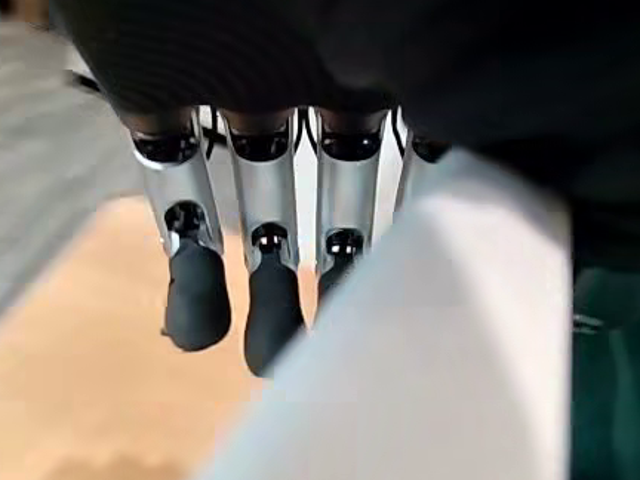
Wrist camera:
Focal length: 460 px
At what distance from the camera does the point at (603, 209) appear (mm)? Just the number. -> 66
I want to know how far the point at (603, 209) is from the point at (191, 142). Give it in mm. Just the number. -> 89
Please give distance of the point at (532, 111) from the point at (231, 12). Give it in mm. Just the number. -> 43
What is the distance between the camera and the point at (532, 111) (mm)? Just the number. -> 59
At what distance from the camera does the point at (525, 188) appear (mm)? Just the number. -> 65
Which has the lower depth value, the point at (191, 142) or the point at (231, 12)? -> point at (231, 12)
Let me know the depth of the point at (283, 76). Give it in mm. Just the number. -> 80
